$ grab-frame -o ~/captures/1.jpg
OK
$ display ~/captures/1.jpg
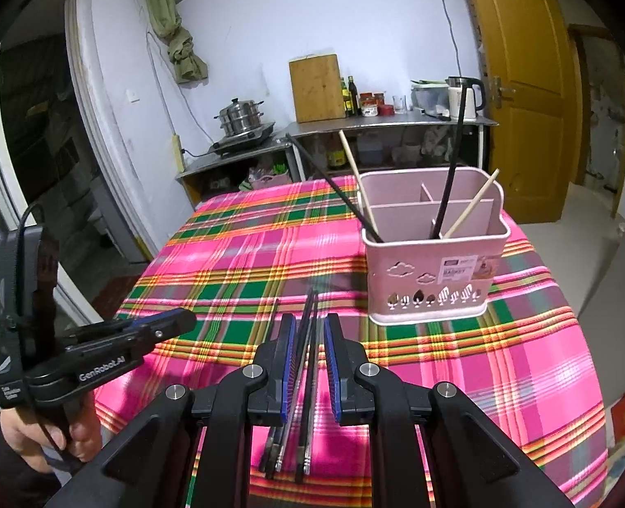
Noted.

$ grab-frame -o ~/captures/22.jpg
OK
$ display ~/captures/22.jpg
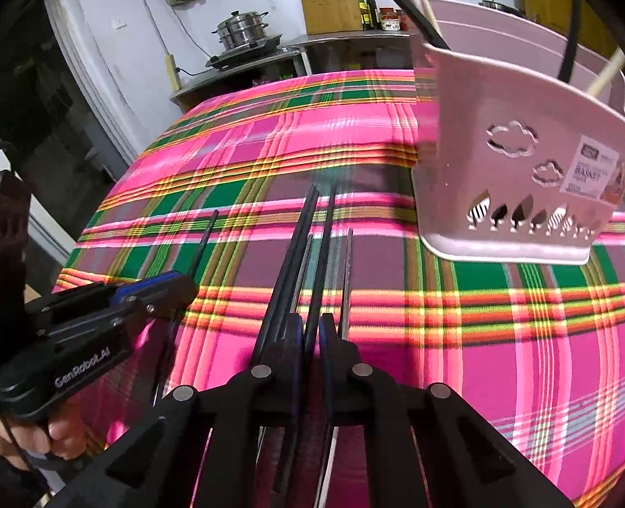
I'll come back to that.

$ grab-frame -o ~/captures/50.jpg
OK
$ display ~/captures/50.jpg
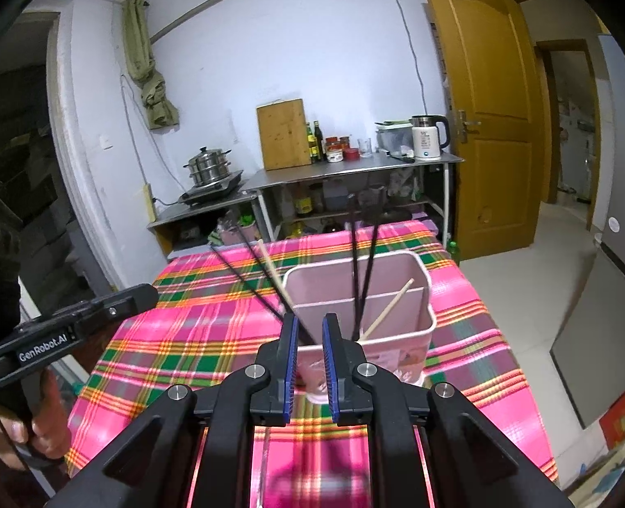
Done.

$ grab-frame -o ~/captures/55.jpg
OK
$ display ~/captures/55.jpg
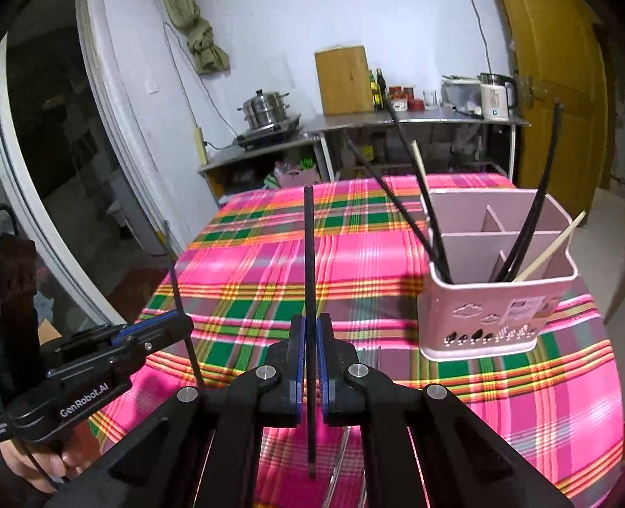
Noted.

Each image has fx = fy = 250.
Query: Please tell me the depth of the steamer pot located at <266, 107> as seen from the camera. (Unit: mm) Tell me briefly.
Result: The depth is 1203 mm.
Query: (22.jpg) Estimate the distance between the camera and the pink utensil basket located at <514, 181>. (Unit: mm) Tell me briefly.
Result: I'd say 85 mm.
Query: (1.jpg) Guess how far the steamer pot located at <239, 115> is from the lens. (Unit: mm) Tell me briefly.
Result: 1245 mm, roughly.
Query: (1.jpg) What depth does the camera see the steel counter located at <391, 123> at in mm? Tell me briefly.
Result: 1075 mm or so.
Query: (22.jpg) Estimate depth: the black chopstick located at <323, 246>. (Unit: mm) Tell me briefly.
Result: Somewhere near 158 mm.
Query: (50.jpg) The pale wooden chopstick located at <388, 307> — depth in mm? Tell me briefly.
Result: About 195 mm.
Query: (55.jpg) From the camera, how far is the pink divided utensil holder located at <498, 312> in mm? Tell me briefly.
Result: Its depth is about 167 mm.
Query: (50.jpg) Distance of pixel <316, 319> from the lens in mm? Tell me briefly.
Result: About 263 mm.
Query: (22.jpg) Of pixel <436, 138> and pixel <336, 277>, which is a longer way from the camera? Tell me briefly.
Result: Pixel <336, 277>, by depth.
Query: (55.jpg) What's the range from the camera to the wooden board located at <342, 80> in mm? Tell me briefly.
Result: Maybe 1251 mm.
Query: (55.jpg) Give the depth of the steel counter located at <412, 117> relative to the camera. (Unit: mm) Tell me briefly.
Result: Somewhere near 1044 mm.
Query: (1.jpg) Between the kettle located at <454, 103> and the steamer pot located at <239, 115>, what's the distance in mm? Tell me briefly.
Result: Roughly 1162 mm.
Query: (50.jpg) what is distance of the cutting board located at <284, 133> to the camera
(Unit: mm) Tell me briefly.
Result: It's about 1469 mm away.
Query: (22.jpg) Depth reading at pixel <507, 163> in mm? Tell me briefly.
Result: I'd say 80 mm.
